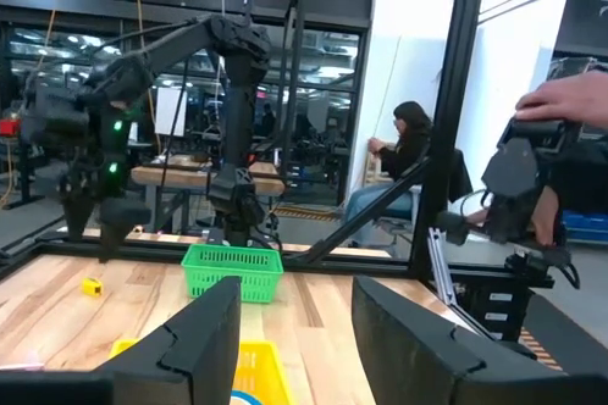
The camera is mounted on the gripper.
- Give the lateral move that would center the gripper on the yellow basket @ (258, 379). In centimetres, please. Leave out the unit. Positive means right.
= -1.6
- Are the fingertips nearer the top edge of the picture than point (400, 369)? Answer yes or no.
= yes
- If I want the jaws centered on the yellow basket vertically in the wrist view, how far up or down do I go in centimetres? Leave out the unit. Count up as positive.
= -22.4
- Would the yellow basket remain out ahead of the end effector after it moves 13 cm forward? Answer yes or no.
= yes
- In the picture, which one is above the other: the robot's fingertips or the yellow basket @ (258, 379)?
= the robot's fingertips
